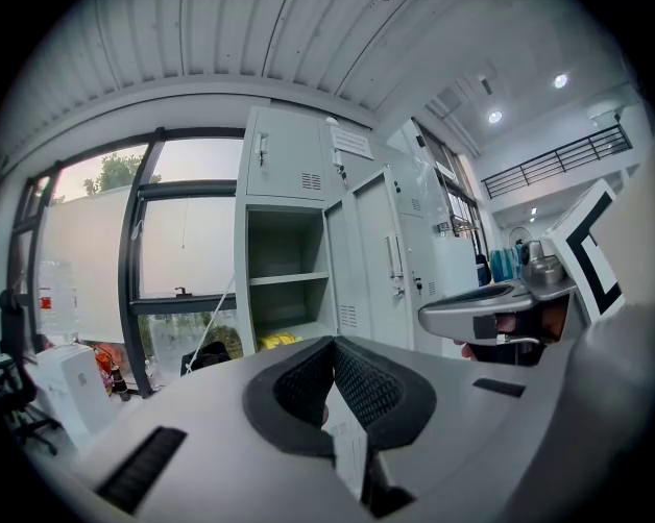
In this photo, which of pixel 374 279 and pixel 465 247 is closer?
pixel 374 279

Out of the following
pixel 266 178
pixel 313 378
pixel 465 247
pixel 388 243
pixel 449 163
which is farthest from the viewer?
pixel 449 163

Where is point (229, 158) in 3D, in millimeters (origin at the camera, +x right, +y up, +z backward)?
(-825, 867, -1067)

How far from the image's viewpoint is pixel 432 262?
0.729 m

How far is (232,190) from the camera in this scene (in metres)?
1.012

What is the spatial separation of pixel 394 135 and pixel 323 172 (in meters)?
2.078

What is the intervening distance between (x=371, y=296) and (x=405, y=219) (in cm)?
49.7

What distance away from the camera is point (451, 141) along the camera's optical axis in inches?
133.64

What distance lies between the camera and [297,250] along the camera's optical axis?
86.2 cm

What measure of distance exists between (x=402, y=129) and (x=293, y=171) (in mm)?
2594

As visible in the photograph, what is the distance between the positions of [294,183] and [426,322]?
1.661 feet

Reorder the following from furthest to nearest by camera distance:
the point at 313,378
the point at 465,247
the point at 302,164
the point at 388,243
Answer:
the point at 465,247, the point at 302,164, the point at 388,243, the point at 313,378

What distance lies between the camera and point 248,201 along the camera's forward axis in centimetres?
40.7

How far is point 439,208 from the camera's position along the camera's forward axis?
3.176 ft

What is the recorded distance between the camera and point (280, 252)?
0.820 m

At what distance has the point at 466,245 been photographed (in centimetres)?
84.0

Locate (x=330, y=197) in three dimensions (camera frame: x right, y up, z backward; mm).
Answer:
(9, 223, -523)

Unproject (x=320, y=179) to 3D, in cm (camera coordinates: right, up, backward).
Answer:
(-2.4, 28.9, -51.8)

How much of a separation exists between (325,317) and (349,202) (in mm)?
413

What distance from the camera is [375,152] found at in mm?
680

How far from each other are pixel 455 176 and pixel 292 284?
528.0 centimetres

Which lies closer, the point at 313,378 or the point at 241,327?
the point at 313,378

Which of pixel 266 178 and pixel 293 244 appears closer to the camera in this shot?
pixel 266 178
